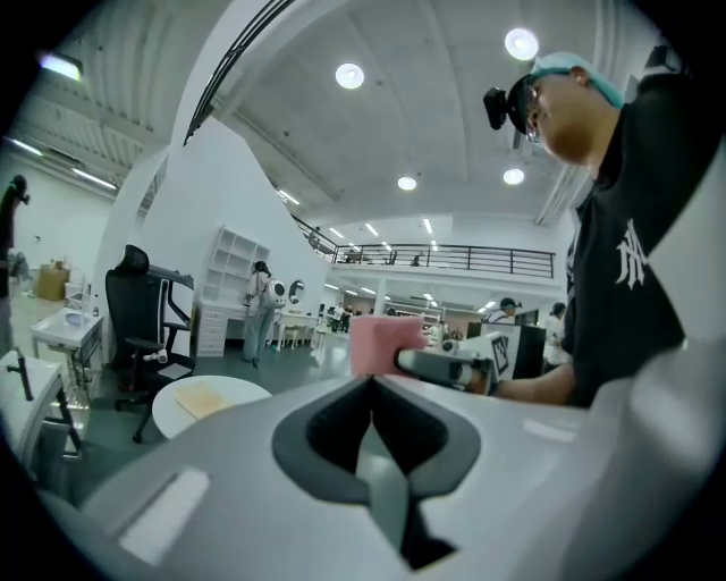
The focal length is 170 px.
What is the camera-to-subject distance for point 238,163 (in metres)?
2.272

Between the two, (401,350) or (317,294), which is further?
(317,294)

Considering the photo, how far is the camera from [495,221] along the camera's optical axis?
499.9cm

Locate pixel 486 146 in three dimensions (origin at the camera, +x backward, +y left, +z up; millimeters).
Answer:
(-3506, -3335, 4135)

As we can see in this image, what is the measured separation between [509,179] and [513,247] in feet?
7.113

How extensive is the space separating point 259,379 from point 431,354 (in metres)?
2.615

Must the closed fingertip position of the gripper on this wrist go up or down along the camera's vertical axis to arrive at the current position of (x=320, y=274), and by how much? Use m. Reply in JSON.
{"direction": "up", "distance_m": 0.478}

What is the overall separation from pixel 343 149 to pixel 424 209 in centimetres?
370.6

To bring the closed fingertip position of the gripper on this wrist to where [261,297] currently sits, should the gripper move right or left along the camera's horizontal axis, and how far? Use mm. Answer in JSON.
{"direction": "left", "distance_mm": 1682}

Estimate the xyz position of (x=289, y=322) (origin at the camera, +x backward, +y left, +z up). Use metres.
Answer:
(-3.403, 1.728, -0.717)

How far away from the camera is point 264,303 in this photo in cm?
234.3

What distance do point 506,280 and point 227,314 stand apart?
6.340 m

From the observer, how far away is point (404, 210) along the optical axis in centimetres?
643.3

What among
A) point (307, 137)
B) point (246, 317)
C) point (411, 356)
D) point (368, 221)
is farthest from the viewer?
point (368, 221)

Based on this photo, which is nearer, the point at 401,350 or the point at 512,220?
the point at 401,350

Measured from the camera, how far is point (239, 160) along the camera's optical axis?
7.454 feet

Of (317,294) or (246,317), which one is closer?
(246,317)

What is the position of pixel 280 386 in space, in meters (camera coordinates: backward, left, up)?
(-1.959, 1.212, -1.309)

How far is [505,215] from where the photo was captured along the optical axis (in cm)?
468.6

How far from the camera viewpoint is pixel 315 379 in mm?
2482

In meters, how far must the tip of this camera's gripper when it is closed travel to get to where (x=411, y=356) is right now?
0.073

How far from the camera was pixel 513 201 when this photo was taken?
4447mm

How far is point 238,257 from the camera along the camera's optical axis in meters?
2.560

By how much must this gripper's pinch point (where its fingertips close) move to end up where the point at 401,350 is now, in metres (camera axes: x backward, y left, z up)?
(-0.070, -0.025, -0.013)

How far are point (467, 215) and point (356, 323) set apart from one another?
268.55 inches

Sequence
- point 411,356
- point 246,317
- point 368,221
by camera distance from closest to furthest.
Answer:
point 411,356 < point 246,317 < point 368,221

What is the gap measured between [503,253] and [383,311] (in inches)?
175.04
